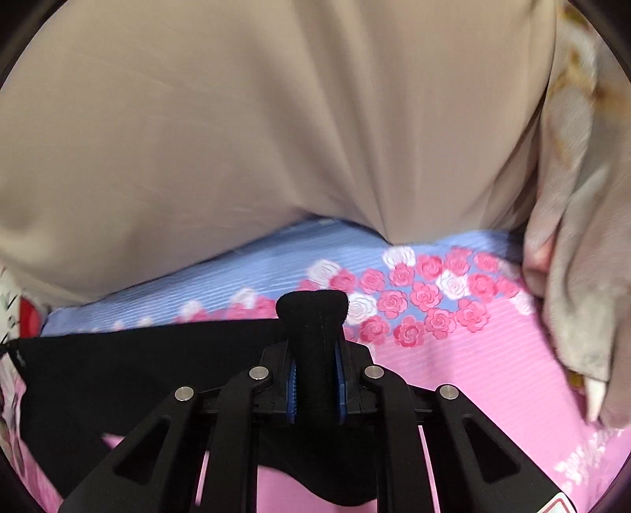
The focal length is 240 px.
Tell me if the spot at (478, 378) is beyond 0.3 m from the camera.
no

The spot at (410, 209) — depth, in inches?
8.3 in

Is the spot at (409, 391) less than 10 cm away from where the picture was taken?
yes

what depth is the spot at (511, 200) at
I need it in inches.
7.6 in

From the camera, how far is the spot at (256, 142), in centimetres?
15.4 cm

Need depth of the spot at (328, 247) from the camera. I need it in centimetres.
30.2 cm

